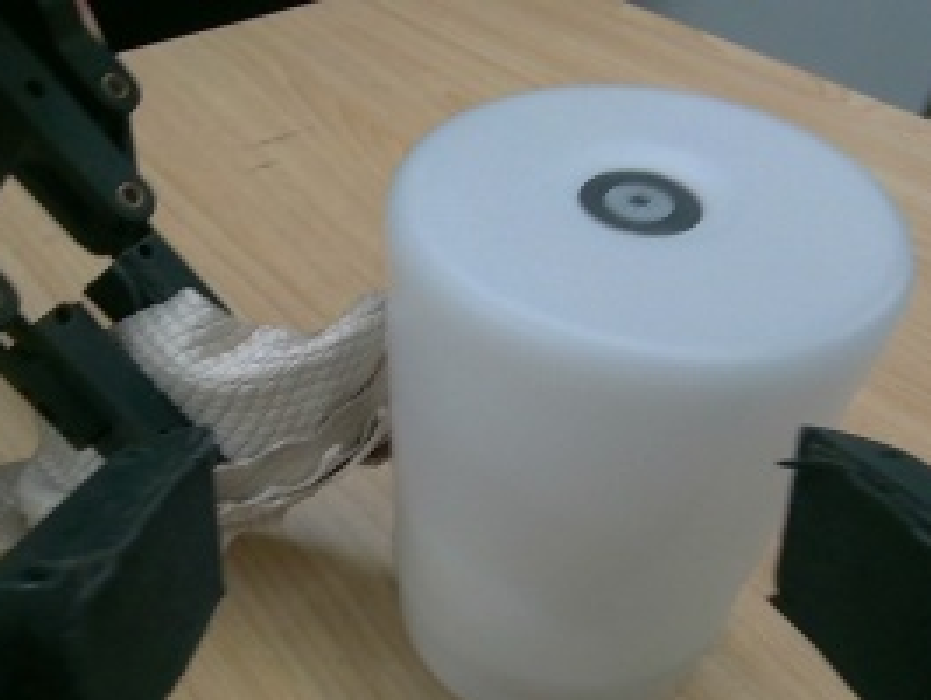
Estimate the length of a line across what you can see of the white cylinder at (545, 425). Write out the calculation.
Real size ≈ 13.5 cm
Endpoints: (419, 649), (726, 107)
Size in pixels = √((726 − 419)² + (649 − 107)²) = 623 px
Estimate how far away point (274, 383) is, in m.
0.14
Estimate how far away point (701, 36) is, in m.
0.47
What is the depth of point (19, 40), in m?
0.14
